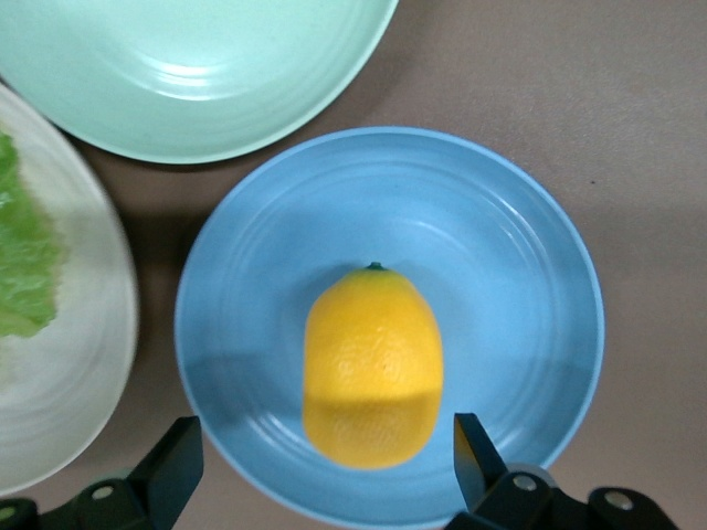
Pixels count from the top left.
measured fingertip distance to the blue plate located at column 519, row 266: 112 mm
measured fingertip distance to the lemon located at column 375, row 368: 27 mm
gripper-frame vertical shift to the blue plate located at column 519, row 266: 55 mm up
